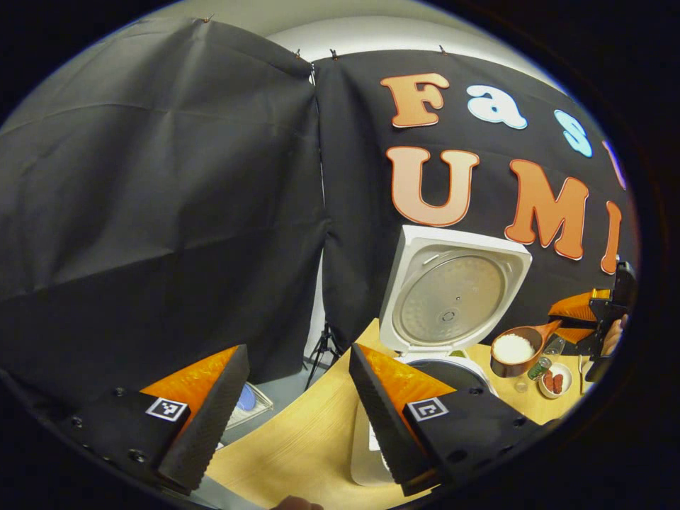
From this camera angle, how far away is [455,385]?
0.315 m

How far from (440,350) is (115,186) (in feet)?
2.521

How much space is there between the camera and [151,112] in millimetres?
289

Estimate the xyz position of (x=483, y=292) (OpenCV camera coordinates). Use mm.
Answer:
(239, 67, 314)

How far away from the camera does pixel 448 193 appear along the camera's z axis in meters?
0.687

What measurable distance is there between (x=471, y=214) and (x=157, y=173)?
891 millimetres

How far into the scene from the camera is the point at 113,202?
0.922ft

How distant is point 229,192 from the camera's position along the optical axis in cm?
54.4

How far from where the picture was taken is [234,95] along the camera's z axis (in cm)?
48.3

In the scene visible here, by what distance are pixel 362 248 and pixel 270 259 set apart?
1.340ft

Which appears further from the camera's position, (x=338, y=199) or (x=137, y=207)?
(x=338, y=199)

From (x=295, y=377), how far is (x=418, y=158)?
58.17 inches

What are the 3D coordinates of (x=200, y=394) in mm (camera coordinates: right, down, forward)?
(-60, 74, 70)

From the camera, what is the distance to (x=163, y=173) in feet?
1.218

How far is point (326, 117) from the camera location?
0.848 m

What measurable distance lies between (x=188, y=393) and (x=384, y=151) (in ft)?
3.110

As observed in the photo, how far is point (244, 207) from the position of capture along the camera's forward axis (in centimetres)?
60.3

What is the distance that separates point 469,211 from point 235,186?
28.68 inches

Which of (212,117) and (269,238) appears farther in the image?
(269,238)

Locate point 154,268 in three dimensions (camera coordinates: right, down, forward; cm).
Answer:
(-42.3, 3.4, 39.2)

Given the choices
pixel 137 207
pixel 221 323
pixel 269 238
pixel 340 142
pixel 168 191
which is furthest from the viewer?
pixel 340 142

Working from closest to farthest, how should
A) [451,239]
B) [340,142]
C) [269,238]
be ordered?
[451,239]
[269,238]
[340,142]

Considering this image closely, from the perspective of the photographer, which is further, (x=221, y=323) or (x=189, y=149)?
(x=221, y=323)
